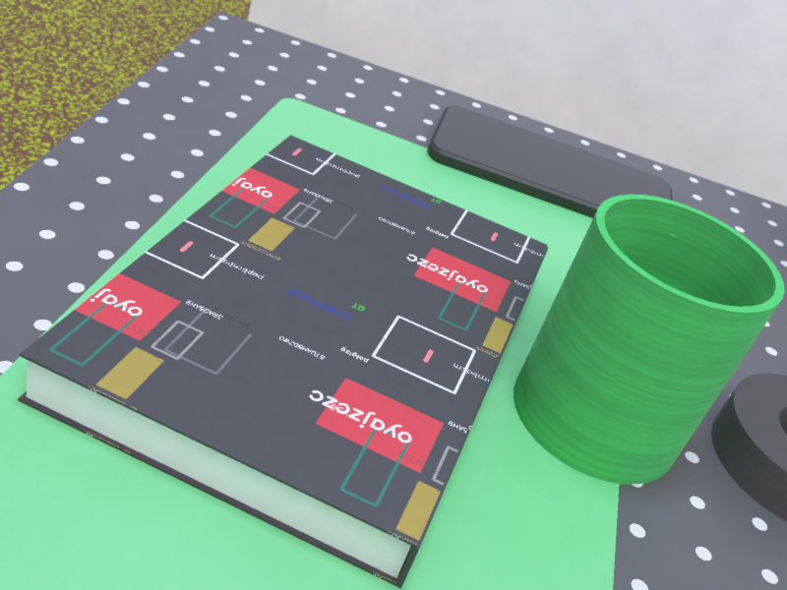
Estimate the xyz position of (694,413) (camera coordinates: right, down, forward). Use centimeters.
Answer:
(10.5, 4.1, 31.5)

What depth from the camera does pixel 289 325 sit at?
31.9cm

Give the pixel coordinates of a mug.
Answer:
[642,337]

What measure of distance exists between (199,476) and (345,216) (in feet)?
0.481

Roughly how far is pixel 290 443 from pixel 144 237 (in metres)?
0.138

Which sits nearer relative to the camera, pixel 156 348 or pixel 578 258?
pixel 156 348

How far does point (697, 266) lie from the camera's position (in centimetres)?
34.3

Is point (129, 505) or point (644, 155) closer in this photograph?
point (129, 505)

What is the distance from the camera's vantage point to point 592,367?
0.309 meters

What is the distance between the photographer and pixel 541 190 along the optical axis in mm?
489

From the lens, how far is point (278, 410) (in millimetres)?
284

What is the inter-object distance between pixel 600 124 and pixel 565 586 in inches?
18.71

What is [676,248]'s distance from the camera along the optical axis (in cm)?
34.4

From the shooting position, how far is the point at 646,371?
0.983ft

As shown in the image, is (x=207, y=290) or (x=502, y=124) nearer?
(x=207, y=290)

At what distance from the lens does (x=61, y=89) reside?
204.8 centimetres

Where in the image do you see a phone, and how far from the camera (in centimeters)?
(535,163), 50.9 centimeters

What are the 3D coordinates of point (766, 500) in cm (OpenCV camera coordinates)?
(14.1, 7.7, 34.1)

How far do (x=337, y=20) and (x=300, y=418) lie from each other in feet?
1.553
